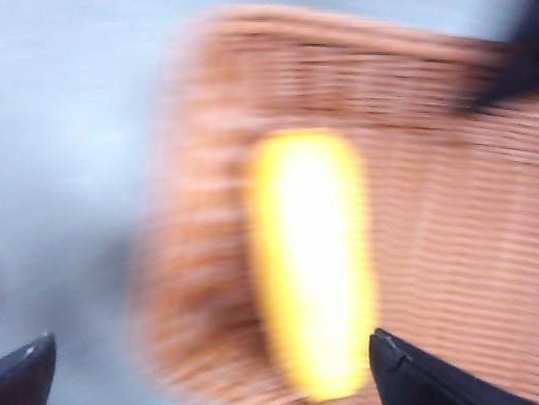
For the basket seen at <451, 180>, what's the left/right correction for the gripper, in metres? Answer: Right by 0.14 m.
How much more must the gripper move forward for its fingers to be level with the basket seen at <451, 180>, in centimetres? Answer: 17 cm.
